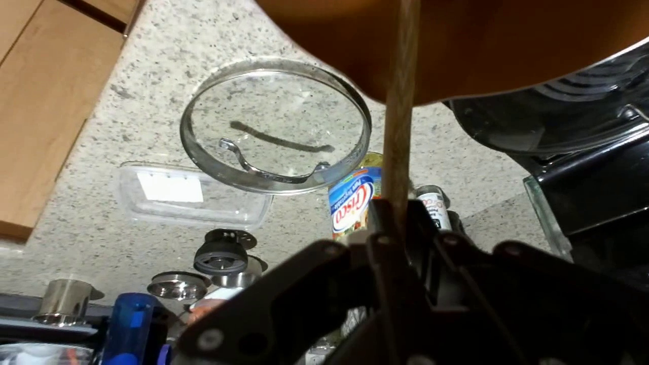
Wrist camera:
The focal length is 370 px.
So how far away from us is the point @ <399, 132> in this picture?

roughly 162 mm

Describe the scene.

A speckled kitchen counter is seen from a gripper's camera, with a glass lid, a clear plastic container, a Crisco bottle and various other items on it. A wooden stick-like handle and a large orange-brown object are close to the camera. Wooden cabinetry is at the left and a black stove is at the right.

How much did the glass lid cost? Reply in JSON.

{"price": null, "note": "The photo can't show what the glass lid cost."}

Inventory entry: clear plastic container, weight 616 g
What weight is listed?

616 g

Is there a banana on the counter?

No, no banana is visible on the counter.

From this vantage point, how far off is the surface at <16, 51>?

roughly 931 mm

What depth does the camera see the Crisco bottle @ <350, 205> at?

roughly 491 mm

